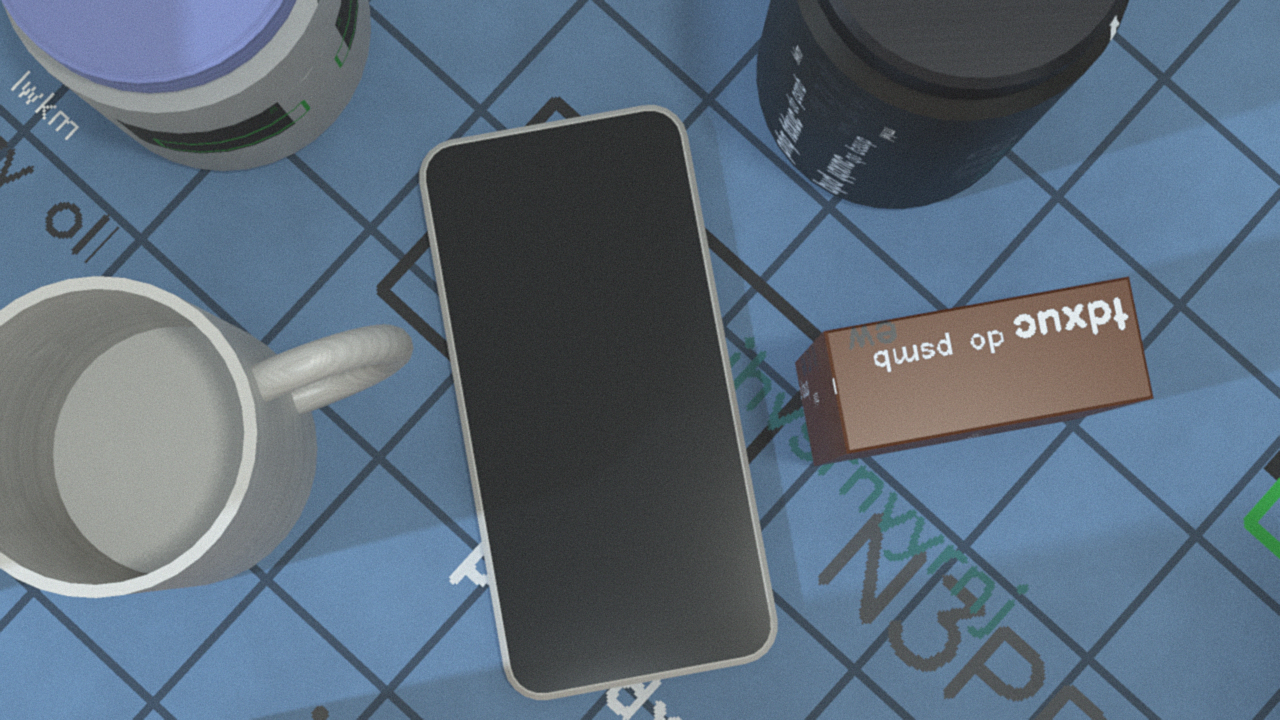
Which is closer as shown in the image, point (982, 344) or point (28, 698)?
point (982, 344)

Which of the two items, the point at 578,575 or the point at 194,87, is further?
the point at 578,575

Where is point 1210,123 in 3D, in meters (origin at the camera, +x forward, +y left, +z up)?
(0.580, -0.163, 0.067)

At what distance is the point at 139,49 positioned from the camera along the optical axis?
0.474m

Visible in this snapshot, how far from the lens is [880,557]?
56.9cm

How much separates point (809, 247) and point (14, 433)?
8.75 inches

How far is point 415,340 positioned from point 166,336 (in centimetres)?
6.9

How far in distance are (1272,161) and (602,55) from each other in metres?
0.193

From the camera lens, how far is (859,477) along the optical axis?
0.571 metres

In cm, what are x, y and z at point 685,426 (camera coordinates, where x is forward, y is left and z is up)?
(56.4, -1.3, -1.8)

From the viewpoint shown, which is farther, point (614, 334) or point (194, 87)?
point (614, 334)

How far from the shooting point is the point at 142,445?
56.7 cm

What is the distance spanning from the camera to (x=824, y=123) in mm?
503

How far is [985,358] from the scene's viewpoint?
1.583 feet

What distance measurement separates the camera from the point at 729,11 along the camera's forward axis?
582mm

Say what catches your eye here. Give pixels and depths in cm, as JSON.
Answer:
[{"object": "phone", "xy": [597, 403], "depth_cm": 56.4}, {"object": "mug", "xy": [158, 435], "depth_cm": 56.8}]

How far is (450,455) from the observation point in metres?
0.571

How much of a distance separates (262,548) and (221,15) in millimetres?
151
